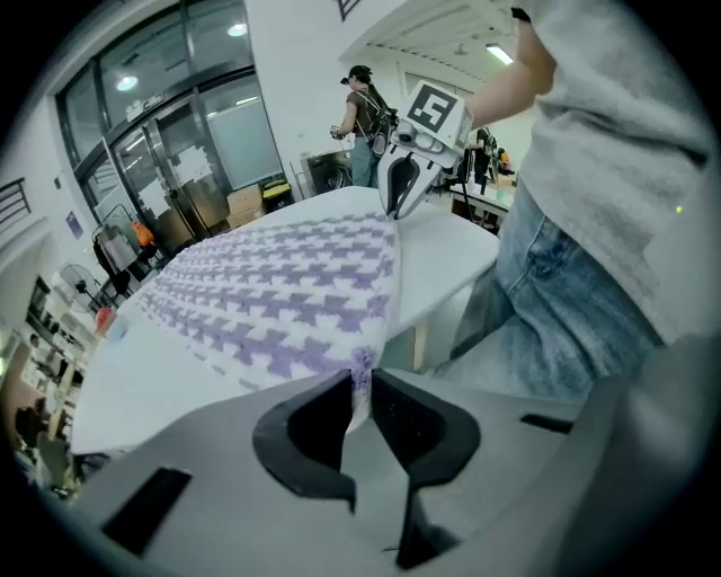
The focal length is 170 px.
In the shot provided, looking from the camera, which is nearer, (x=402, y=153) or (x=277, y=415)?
(x=277, y=415)

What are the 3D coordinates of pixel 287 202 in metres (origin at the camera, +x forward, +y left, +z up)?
(2.523, 1.227, 1.377)

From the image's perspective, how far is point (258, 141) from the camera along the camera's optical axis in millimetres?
2068

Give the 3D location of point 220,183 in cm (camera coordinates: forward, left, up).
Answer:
(213.9, 241.5, 174.7)

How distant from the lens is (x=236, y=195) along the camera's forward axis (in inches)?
84.99

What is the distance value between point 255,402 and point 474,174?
2.243 meters

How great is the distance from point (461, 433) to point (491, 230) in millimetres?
2107

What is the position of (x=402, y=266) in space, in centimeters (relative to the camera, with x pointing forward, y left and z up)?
(22.3, -5.4, 2.6)

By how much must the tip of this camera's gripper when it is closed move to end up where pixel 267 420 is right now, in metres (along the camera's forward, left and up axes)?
(-0.063, 0.042, 0.005)

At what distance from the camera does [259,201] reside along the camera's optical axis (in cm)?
219.0

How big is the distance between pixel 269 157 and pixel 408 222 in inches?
132.76

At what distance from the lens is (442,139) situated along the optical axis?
6.41 inches

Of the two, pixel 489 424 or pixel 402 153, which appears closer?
pixel 489 424

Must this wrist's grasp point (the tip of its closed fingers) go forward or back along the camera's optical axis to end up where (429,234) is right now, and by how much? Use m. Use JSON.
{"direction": "forward", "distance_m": 0.165}

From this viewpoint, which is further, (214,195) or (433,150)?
(214,195)

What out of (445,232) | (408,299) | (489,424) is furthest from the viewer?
(445,232)

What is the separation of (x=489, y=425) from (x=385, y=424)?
0.059 metres

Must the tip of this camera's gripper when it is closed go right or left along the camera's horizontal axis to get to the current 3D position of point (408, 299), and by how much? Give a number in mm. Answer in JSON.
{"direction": "right", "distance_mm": 43}

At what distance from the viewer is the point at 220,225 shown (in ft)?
8.324

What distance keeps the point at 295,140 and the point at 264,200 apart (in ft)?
3.717

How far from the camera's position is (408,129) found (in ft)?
0.582

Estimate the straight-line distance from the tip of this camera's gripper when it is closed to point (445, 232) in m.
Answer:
0.259

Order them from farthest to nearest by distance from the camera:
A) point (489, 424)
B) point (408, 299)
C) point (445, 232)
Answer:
point (445, 232) → point (408, 299) → point (489, 424)

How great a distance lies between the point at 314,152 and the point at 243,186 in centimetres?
138.0

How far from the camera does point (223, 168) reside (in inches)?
80.16

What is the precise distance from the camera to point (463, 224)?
28.8 cm

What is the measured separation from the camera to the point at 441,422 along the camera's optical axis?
5.1cm
